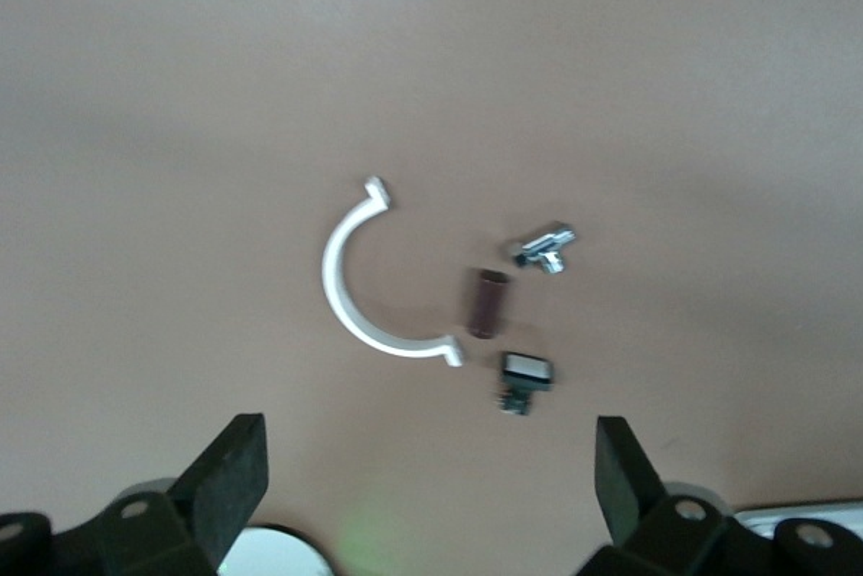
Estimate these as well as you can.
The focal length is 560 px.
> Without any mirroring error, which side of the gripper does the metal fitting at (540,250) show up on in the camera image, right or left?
Right
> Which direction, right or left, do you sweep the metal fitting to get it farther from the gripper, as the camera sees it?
Right
